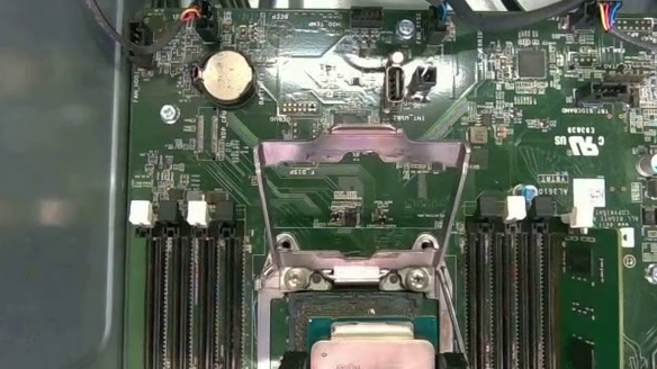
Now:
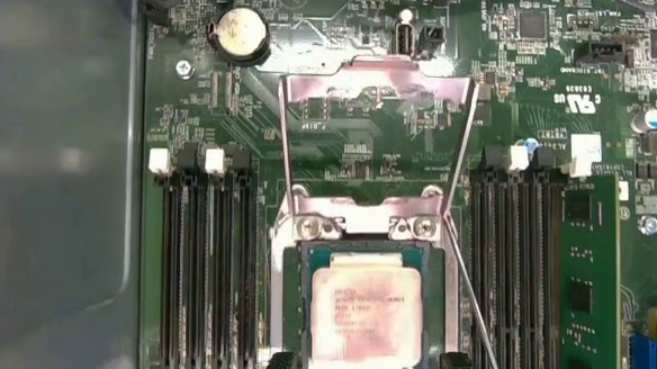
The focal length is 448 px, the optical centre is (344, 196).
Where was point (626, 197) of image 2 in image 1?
[631, 244]
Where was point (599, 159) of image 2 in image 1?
[602, 204]
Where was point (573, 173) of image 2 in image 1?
[573, 224]
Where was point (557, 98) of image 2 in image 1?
[558, 140]
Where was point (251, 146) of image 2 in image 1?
[237, 193]
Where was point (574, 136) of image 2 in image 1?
[576, 181]
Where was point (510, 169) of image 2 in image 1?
[506, 219]
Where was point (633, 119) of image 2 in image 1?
[639, 162]
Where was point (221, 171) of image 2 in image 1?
[203, 223]
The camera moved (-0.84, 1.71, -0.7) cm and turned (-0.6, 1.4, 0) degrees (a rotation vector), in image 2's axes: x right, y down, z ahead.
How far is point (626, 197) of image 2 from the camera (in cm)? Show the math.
In image 1: (631, 244)
Lens distortion: small
Without the rotation = (631, 244) rotated by (0.6, -1.4, 0) degrees = (616, 239)
Disparity in y = 239 − 197 = 42 px
Pixels from centre = 239 − 196 = 43 px
Depth = (focal length × move down − pixels from centre × move ahead) ÷ disparity = (448 × 1.71 − 43 × (-0.7)) ÷ 42 = (766.08 − (-30.1)) ÷ 42 = 796.18 ÷ 42 = 19.0 cm
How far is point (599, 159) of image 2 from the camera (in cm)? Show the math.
In image 1: (602, 204)
Lens distortion: small
Without the rotation = (602, 204) rotated by (0.6, -1.4, 0) degrees = (588, 199)
Disparity in y = 199 − 159 = 40 px
Pixels from centre = 199 − 196 = 3 px
Depth = (focal length × move down − pixels from centre × move ahead) ÷ disparity = (448 × 1.71 − 3 × (-0.7)) ÷ 40 = (766.08 − (-2.1)) ÷ 40 = 768.18 ÷ 40 = 19.2 cm
